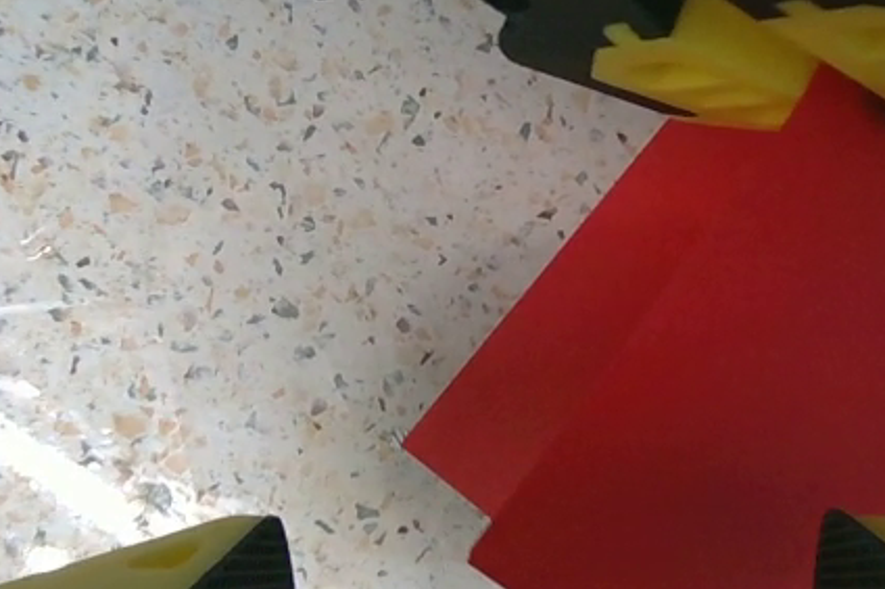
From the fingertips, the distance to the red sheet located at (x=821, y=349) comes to 58 millimetres.
